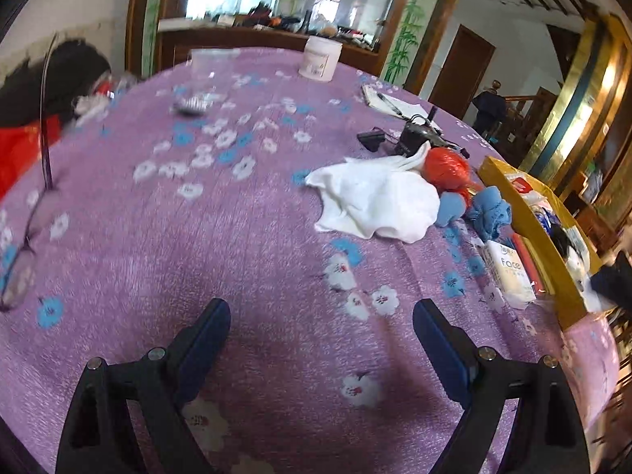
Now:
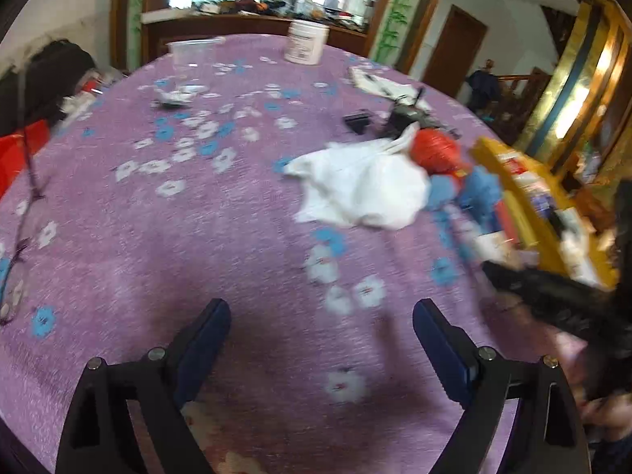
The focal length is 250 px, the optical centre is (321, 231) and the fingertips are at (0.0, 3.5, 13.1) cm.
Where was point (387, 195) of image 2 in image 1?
[401, 210]
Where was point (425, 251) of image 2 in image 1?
[436, 264]
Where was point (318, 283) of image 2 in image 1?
[335, 290]
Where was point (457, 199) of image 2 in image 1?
[467, 216]
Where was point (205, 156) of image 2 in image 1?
[224, 163]
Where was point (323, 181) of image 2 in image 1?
[340, 193]
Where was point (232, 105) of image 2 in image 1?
[249, 116]
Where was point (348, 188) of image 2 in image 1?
[365, 201]
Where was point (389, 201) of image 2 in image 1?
[403, 216]
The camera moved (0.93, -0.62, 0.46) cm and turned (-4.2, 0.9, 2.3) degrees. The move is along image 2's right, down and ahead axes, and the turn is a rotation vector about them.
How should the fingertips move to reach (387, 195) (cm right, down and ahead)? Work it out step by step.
Match in image 1: (401, 210)
Lens distortion: too large to triangulate
Estimated depth: about 17.6 cm
Right of the camera: about 4.8 cm
Down from the camera: about -2.6 cm
Offset = (right, down, depth) - fingertips = (4.8, -2.6, 17.6) - (0.0, 3.5, 13.1) = (4.8, -6.1, 4.5) cm
Between the fingers? no
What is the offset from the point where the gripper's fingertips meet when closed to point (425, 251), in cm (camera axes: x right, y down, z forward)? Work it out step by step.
Match in image 1: (436, 264)
Lens distortion: too large to triangulate
Estimated depth: about 18.3 cm
Right of the camera: about 8.1 cm
Down from the camera: about 1.5 cm
Offset = (right, down, depth) - fingertips = (8.1, 1.5, 18.3) - (0.0, 3.5, 13.1) = (8.1, -2.0, 5.2) cm
Between the fingers? no
